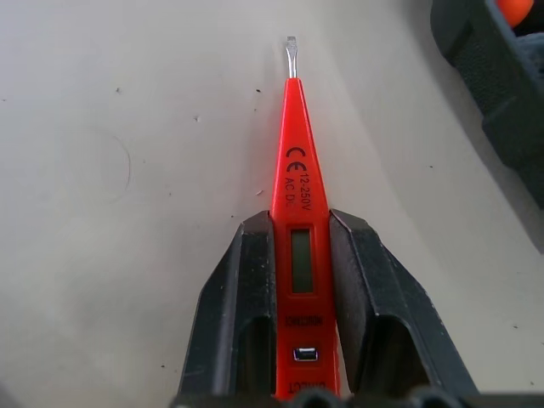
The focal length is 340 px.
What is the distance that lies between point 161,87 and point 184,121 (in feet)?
0.049

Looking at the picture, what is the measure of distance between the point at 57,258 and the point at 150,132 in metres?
0.048

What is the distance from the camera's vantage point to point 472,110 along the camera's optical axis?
0.385 ft

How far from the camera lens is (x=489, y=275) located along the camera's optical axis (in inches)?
4.02

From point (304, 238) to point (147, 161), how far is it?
0.185 ft

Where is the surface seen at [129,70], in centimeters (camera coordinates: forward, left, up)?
(11.4, 4.9, 4.6)

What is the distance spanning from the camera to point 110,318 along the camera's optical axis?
9.3cm

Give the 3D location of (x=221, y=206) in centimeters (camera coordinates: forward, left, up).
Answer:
(10.4, 1.6, -0.1)

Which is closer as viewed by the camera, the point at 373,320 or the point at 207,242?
the point at 373,320

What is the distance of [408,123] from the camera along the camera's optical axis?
0.375ft

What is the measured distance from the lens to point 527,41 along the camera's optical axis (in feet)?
0.317

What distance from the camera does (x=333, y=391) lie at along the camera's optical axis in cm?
8.1

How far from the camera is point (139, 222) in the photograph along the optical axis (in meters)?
0.101

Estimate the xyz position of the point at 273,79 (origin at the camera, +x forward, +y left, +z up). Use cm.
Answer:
(11.4, 0.0, 4.3)

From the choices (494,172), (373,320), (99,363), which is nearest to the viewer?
(373,320)

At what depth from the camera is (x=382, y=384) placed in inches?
2.54

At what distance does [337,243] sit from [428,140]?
0.057 m

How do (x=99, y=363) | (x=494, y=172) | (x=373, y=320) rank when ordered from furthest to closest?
(x=494, y=172), (x=99, y=363), (x=373, y=320)

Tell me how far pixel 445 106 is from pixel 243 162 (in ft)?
0.243

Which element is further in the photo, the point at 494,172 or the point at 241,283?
the point at 494,172

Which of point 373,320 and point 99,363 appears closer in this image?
point 373,320

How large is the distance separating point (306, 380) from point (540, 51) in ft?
0.368

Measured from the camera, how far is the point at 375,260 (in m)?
0.069
